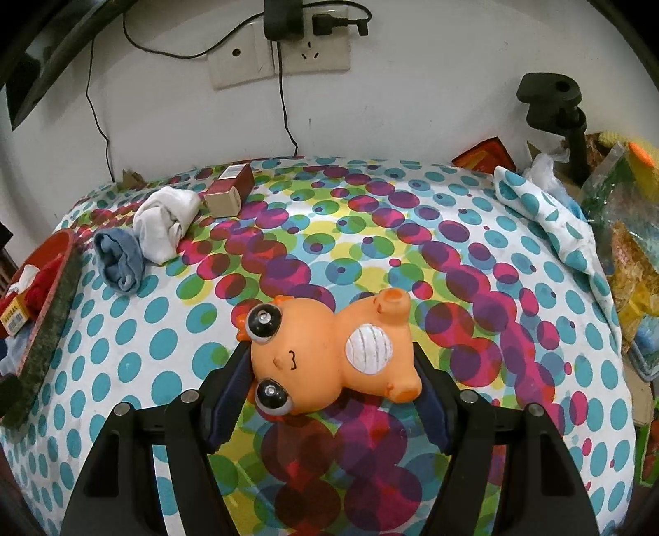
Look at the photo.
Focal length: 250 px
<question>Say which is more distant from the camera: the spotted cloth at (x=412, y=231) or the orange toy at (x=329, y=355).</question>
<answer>the spotted cloth</answer>
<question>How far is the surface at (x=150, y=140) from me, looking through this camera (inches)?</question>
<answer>11.3 inches</answer>
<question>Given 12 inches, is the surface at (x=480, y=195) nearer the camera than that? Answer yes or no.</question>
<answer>yes</answer>
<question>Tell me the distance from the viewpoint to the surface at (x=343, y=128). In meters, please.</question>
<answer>0.269 meters</answer>
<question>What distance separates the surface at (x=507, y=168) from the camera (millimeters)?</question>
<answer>246 millimeters</answer>
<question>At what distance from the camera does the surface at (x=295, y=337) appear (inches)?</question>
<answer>3.6 inches</answer>
